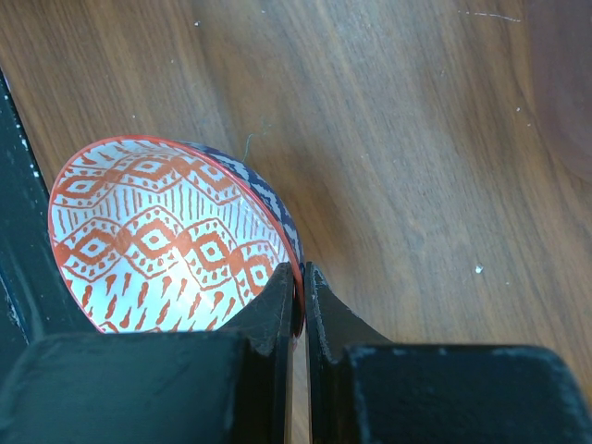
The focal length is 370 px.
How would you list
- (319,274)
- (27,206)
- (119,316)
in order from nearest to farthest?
(319,274) < (119,316) < (27,206)

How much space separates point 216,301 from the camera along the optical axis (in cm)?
19.4

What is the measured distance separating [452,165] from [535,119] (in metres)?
0.056

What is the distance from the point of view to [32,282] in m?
0.286

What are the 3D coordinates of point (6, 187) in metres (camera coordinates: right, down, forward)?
(-0.231, -0.031, 0.279)

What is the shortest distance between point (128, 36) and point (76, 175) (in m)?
0.163

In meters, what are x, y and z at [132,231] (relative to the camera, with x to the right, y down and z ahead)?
(-0.087, 0.002, 0.184)

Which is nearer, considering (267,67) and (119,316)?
(119,316)

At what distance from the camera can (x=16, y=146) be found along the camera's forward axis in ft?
0.900

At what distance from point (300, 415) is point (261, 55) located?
0.261 meters

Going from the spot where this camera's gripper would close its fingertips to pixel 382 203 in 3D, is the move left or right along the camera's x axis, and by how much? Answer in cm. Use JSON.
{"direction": "right", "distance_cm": 5.5}

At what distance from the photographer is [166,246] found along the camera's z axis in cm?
19.3

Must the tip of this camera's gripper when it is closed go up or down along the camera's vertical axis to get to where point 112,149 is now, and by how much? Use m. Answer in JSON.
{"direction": "up", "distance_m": 0.047}

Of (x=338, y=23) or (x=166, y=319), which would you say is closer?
(x=166, y=319)

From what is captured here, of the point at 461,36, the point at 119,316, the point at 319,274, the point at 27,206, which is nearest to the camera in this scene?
the point at 319,274

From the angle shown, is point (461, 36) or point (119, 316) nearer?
point (119, 316)

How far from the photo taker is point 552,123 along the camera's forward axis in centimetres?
22.4

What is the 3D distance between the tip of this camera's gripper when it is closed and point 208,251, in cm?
6.6

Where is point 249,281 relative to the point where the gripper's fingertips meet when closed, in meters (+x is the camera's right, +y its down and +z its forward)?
(-0.026, 0.010, 0.039)

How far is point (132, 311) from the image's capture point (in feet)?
0.602

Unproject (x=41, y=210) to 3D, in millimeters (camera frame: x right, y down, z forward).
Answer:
(-203, -13, 279)

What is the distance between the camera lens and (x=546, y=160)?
0.228 meters

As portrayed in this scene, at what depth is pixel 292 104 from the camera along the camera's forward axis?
0.245 m

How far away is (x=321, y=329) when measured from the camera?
0.080m

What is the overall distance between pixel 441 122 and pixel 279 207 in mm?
149

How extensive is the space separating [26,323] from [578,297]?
0.409 m

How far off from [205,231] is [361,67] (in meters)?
0.146
